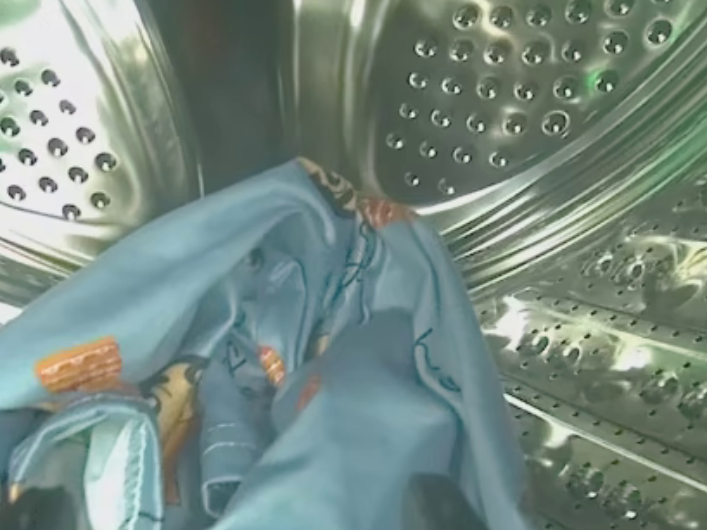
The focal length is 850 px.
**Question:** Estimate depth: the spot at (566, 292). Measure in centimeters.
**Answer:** 33.5 cm

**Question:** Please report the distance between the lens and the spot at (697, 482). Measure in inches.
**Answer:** 10.3 in

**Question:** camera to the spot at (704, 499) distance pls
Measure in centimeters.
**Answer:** 25.7 cm

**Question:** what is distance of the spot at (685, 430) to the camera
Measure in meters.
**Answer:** 0.275 m

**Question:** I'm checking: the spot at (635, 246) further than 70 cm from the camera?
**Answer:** No

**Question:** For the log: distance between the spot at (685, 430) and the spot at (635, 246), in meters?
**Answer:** 0.076 m

